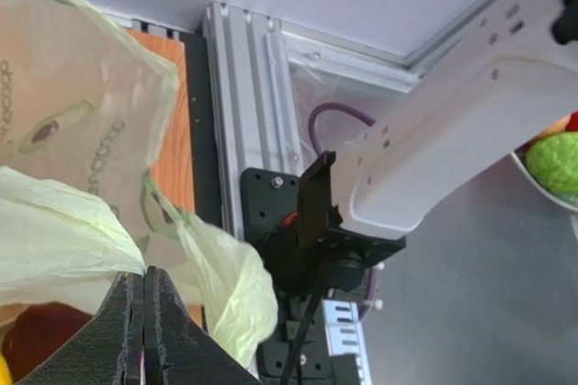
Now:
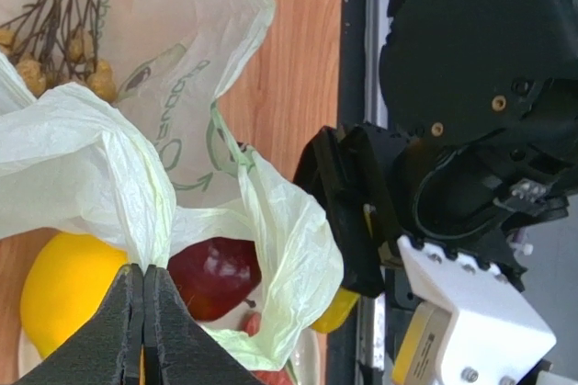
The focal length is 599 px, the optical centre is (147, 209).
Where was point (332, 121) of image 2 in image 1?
[191, 211]
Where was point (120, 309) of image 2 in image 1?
on the gripper
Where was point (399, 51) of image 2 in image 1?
moved
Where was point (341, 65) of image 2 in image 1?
[195, 158]
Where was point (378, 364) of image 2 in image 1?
out of view
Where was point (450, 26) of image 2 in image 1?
moved
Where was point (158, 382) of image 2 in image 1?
on the gripper
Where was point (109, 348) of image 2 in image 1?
on the gripper
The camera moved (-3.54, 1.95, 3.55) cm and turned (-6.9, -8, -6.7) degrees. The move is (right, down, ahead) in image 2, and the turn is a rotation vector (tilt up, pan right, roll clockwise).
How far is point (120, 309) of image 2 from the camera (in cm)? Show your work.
Same point in image 1: it moves with the camera, so can't triangulate
Depth by eye ~ 11.6 cm
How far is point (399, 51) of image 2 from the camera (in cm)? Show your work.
Same point in image 1: it moved, so can't triangulate
Depth by eye ~ 21.5 cm
